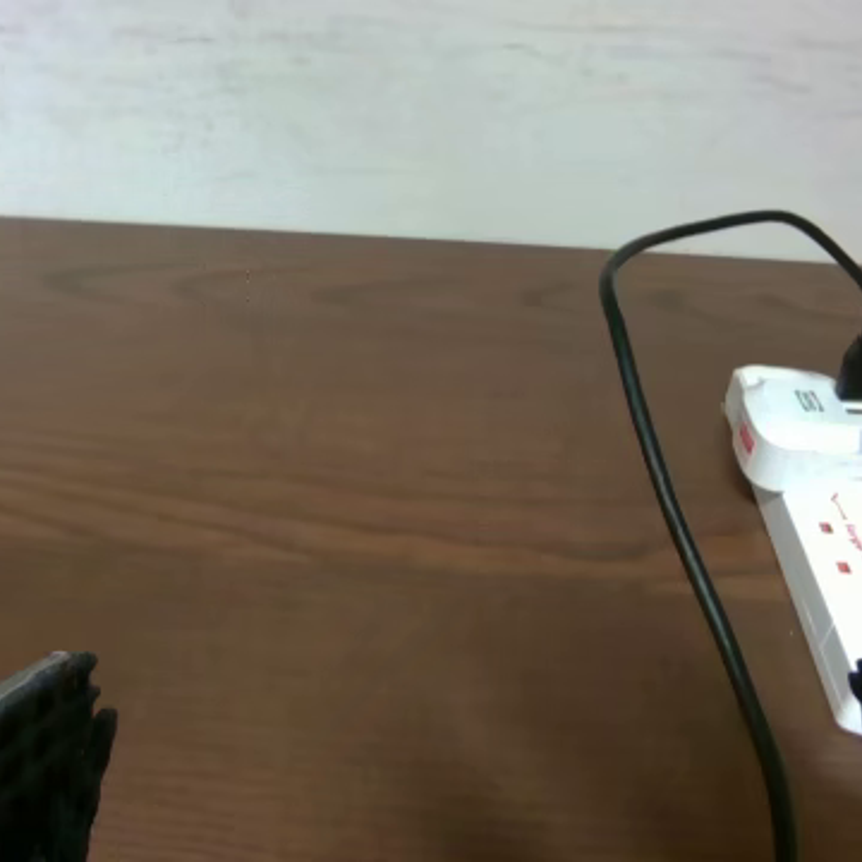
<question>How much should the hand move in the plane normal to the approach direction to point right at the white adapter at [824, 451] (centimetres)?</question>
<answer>It's 15.0 cm to the right and 7.1 cm down.</answer>
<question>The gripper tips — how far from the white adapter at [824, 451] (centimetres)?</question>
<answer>It measures 27.2 cm.</answer>
